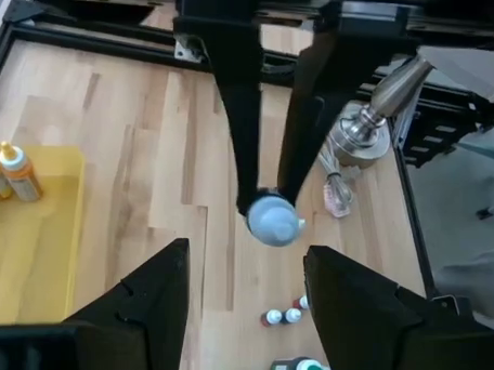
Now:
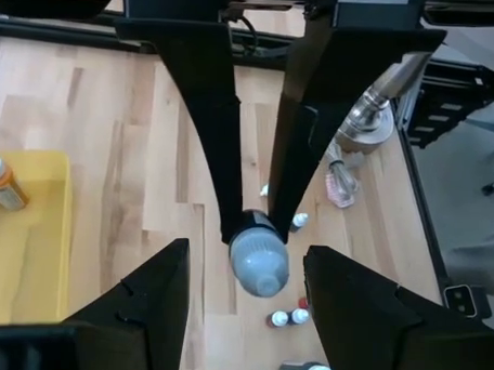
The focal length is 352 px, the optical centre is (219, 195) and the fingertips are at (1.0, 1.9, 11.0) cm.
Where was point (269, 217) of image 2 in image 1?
[280, 192]
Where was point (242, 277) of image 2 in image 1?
[259, 232]
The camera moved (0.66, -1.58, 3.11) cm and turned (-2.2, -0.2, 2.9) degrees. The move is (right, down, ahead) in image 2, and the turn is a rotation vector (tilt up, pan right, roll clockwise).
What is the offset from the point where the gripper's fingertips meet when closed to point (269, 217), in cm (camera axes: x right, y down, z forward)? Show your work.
In image 1: (280, 192)
Lens distortion: small
Corrected for the turn = (280, 192) rotated by (2.2, 0.2, -2.9) degrees = (281, 175)
Shift in y = 175 − 217 = -42 px
Pixels from centre = 175 − 195 = -20 px
Depth = (focal length × move down − pixels from centre × move ahead) ÷ shift = (352 × (-1.58) − (-20) × 3.11) ÷ (-42) = (-556.16 − (-62.2)) ÷ (-42) = -493.96 ÷ (-42) = 11.8 cm
Right of the camera = (x − centre x) × depth ÷ focal length = (269 − 219) × 11.8 ÷ 352 = 1.7 cm
Down from the camera = (y − centre y) × depth ÷ focal length = (217 − 195) × 11.8 ÷ 352 = 0.7 cm
Offset = (right, down, depth) − fingertips = (1.7, 0.7, 11.8) − (1.0, 1.9, 11.0) = (0.7, -1.2, 0.8) cm
Is that point where the fingertips would close? maybe
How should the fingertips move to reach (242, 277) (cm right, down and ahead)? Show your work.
In image 1: (259, 232)
Lens distortion: small
Corrected for the turn = (259, 232) rotated by (2.2, 0.2, -2.9) degrees = (262, 216)
Shift in y = 216 − 277 = -61 px
Pixels from centre = 216 − 195 = 21 px
Depth = (focal length × move down − pixels from centre × move ahead) ÷ shift = (352 × (-1.58) − 21 × 3.11) ÷ (-61) = (-556.16 − 65.31) ÷ (-61) = -621.47 ÷ (-61) = 10.2 cm
Right of the camera = (x − centre x) × depth ÷ focal length = (242 − 219) × 10.2 ÷ 352 = 0.7 cm
Down from the camera = (y − centre y) × depth ÷ focal length = (277 − 195) × 10.2 ÷ 352 = 2.4 cm
Offset = (right, down, depth) − fingertips = (0.7, 2.4, 10.2) − (1.0, 1.9, 11.0) = (-0.3, 0.5, -0.8) cm
Is that point where the fingertips would close? yes
